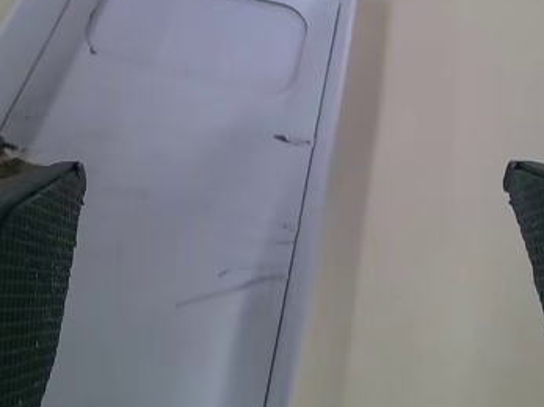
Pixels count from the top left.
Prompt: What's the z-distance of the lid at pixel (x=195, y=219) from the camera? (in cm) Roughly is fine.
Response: 18 centimeters

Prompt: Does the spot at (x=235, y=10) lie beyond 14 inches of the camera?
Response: no

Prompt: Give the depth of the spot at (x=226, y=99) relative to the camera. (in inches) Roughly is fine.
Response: 8 inches

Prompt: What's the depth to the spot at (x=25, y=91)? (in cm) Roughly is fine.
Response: 19 centimeters

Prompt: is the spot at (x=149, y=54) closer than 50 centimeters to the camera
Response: yes

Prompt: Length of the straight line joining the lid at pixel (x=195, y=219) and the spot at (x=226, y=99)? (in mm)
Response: 46 millimeters

